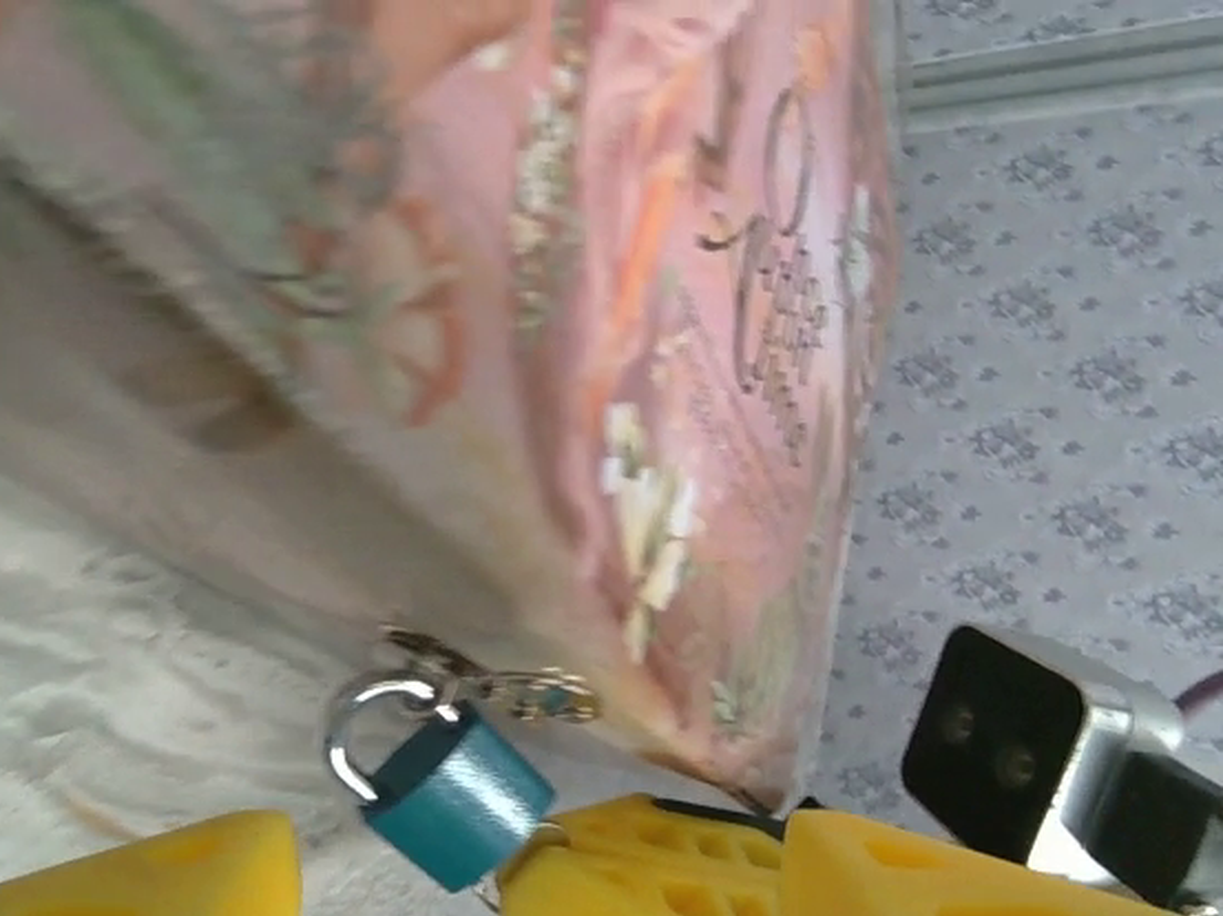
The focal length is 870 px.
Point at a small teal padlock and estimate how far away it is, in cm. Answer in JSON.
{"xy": [458, 802], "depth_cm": 13.6}
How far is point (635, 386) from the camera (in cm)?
11.4
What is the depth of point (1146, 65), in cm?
66.3
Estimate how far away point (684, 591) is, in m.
0.14
